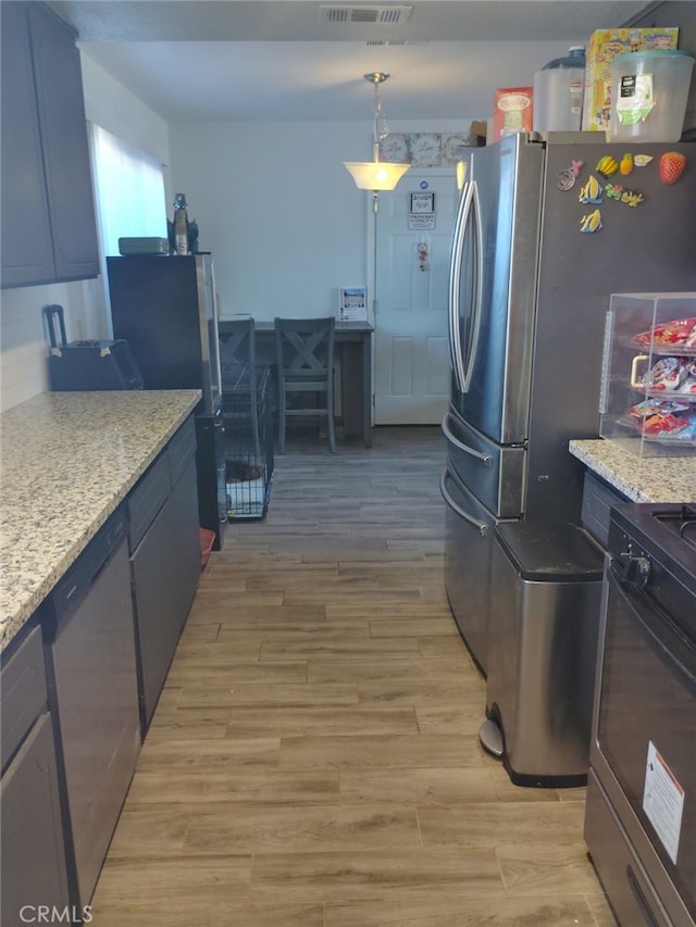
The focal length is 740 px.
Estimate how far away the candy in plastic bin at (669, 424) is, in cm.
193.6
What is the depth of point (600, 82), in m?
2.16
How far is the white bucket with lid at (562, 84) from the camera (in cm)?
225.6
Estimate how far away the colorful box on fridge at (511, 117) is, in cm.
237.1
